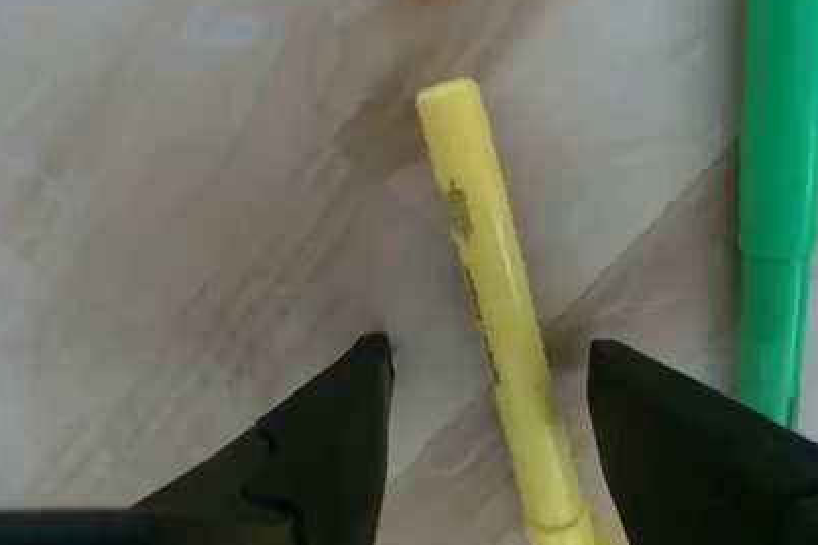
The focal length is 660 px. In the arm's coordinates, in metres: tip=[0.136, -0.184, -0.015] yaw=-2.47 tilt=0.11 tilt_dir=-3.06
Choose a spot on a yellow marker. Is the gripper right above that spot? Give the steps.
Yellow marker: at (493, 314)
Where the gripper would land: (481, 363)
Gap right in the picture ≈ -0.001 m
Gap up in the picture ≈ 0.015 m
Picture right, in the arm's axes = (cos(yaw), sin(yaw)) = (cos(-2.47), sin(-2.47)) = (-0.783, -0.622)
Picture up, in the arm's axes = (-sin(yaw), cos(yaw)) = (0.622, -0.783)
Move = gap right × picture right + gap up × picture up = -0.001 × (-0.783, -0.622) + 0.015 × (0.622, -0.783) = (0.010, -0.011) m
New position = tip + move = (0.136, -0.184) + (0.010, -0.011) = (0.146, -0.195) m
Length of the move = √(0.010² + (-0.011)²) = 0.015 m
Lined up (within 0.02 m)? 0.015 < 0.02, so yes
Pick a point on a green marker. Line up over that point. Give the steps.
Green marker: at (782, 141)
Where the gripper would land: (481, 363)
Gap right in the picture ≈ 0.039 m
Gap up in the picture ≈ 0.038 m
Picture right, in the arm's axes = (cos(yaw), sin(yaw)) = (cos(-2.47), sin(-2.47)) = (-0.783, -0.622)
Picture up, in the arm's axes = (-sin(yaw), cos(yaw)) = (0.622, -0.783)
Move = gap right × picture right + gap up × picture up = 0.039 × (-0.783, -0.622) + 0.038 × (0.622, -0.783) = (-0.007, -0.054) m
New position = tip + move = (0.136, -0.184) + (-0.007, -0.054) = (0.129, -0.238) m
Length of the move = √((-0.007)² + (-0.054)²) = 0.054 m
Lined up to begin with (within 0.02 m)? 0.054 ≥ 0.02, so no
